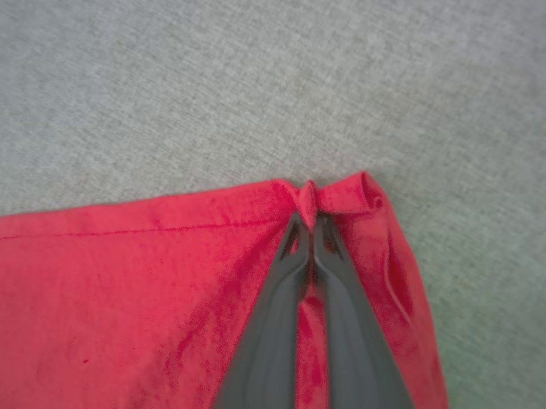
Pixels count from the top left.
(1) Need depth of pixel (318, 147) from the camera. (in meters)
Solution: 0.095 meters
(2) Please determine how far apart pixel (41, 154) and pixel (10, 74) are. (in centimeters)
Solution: 3.8 centimeters
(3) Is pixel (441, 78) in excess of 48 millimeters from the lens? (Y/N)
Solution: Y
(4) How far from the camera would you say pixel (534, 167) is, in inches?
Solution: 3.2 inches
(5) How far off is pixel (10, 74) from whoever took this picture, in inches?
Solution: 4.8 inches
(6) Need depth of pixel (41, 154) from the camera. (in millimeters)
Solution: 119 millimeters
